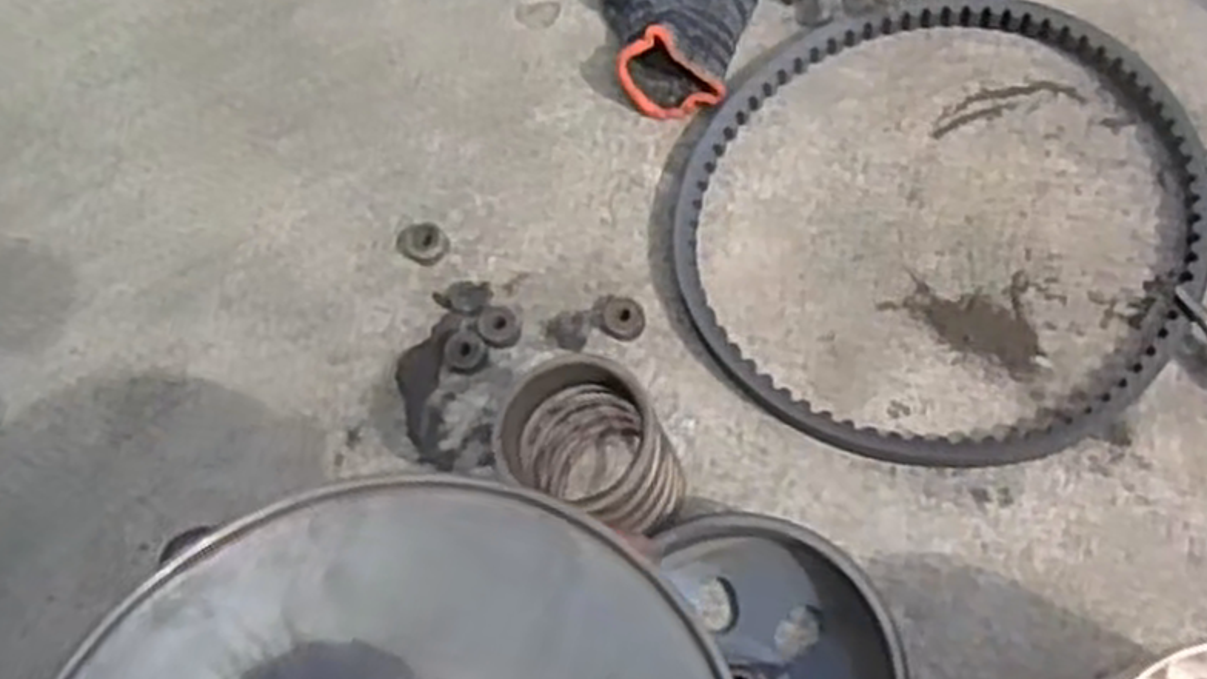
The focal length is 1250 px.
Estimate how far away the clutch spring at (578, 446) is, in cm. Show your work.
Opposite edges: (504, 408), (685, 494)
True size ≈ 8.0 cm
Size in pixels = √((685 - 504)² + (494 - 408)²) = 200 px
Distance = focal length × true size / size in pixels = 1250 × 8.0 / 200 = 50.0 cm
